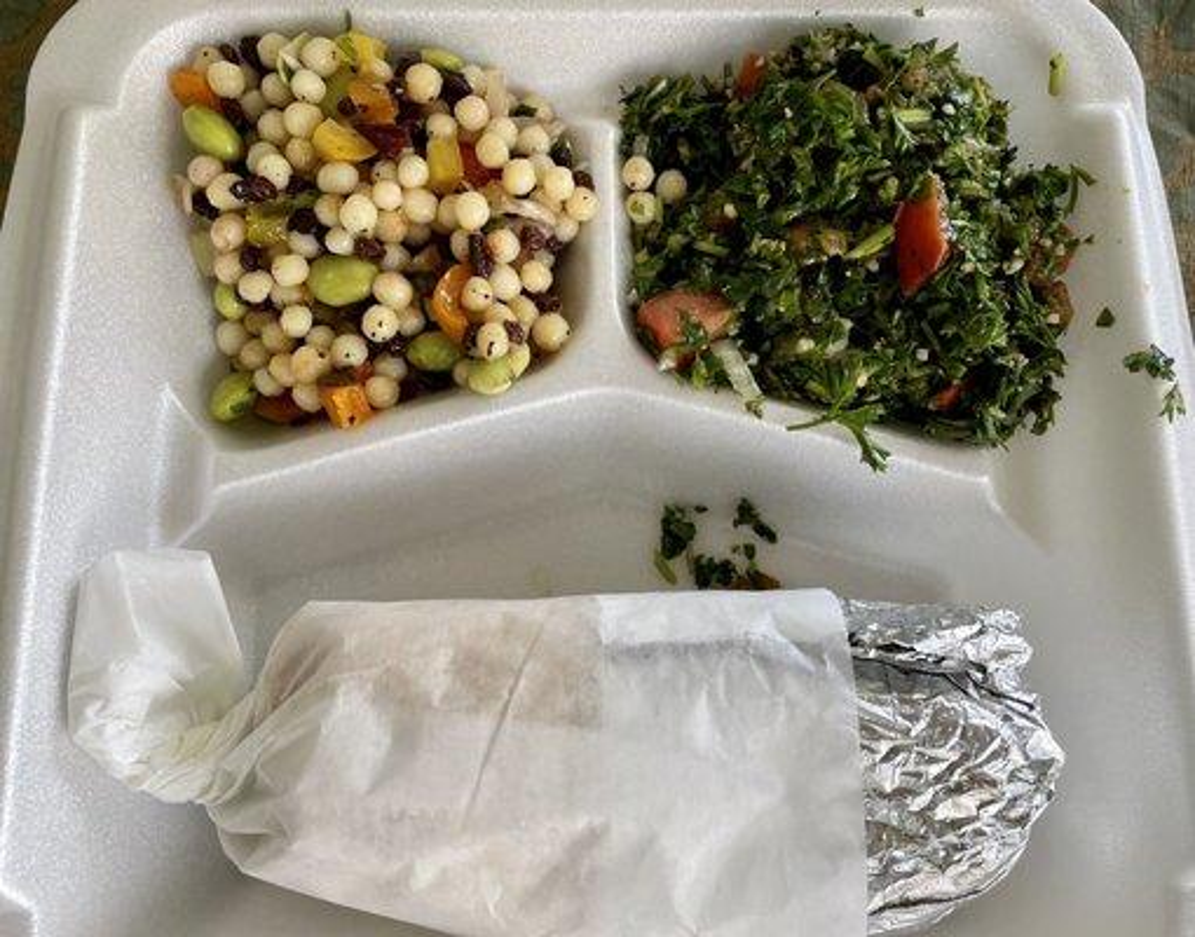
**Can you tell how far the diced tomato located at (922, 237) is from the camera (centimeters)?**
Approx. 34.0 cm.

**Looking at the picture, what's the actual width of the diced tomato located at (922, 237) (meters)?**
Approx. 0.010 m.

